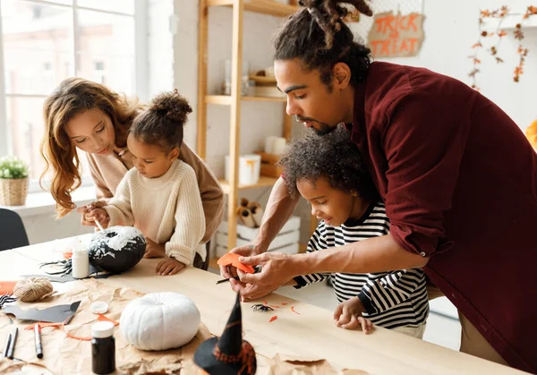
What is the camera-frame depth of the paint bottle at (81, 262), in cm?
142.9
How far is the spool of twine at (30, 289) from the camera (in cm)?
127.6
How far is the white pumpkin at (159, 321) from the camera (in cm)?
105.0
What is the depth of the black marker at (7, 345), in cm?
104.5
